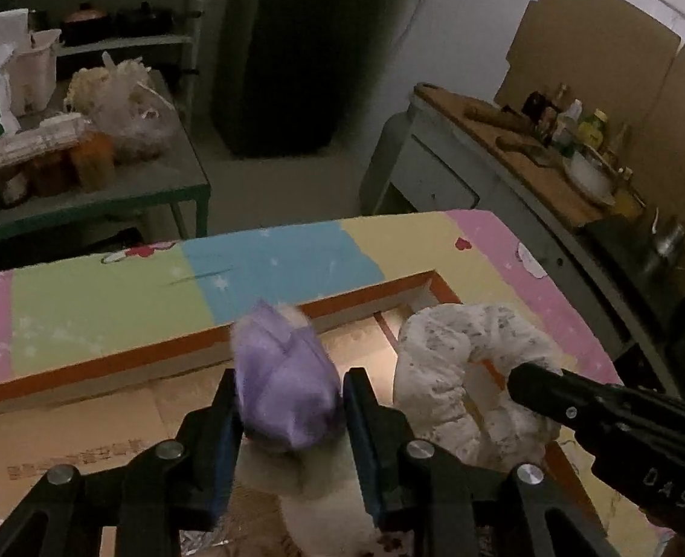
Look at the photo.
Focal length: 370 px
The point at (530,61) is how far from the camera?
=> 41.9 in
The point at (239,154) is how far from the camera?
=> 67.3 in
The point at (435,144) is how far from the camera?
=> 37.1 in
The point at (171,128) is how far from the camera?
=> 28.7 in
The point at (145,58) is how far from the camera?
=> 51.3 in
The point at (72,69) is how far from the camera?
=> 43.1 in
